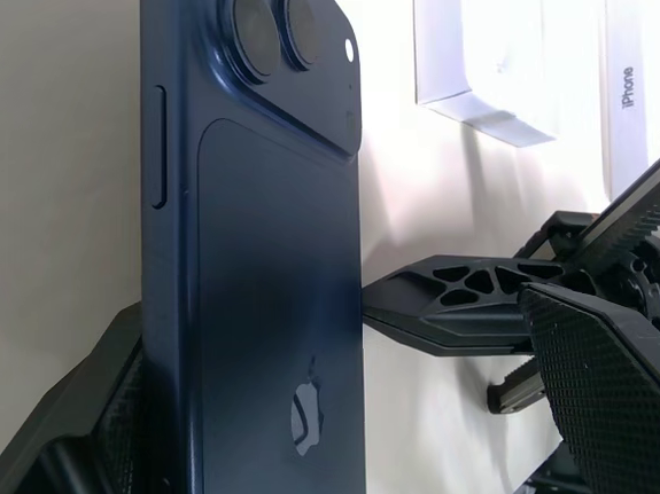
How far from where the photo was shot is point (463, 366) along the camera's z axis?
186 millimetres

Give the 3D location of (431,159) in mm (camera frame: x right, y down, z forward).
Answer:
(39, -33, 175)

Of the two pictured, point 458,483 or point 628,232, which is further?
point 458,483

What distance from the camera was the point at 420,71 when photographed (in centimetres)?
17.0

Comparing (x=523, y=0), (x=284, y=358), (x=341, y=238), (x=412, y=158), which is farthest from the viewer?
(x=523, y=0)

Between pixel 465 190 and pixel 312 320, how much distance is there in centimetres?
11.6

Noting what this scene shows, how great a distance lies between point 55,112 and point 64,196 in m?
0.016

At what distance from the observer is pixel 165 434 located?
0.066 meters

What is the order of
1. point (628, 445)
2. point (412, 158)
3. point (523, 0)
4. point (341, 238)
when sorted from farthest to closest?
point (523, 0)
point (412, 158)
point (341, 238)
point (628, 445)

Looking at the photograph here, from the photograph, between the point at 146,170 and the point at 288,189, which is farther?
the point at 288,189

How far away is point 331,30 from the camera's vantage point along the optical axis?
0.372ft

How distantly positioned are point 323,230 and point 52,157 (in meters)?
0.059

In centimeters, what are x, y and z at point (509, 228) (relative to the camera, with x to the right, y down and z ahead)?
(8.7, -0.9, 22.1)

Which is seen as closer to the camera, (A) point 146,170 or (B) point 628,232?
(A) point 146,170

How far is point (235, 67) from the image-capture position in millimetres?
80

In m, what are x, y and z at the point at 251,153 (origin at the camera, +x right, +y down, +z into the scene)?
(-0.015, -0.018, 0.085)

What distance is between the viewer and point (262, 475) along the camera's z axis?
0.081 m

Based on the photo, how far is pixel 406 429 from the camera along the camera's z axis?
0.156 metres

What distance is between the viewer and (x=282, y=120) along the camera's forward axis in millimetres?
96

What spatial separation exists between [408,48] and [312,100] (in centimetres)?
7.4

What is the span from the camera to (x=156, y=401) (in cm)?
6.6

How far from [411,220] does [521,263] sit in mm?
41

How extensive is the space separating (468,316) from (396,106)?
8.0 centimetres
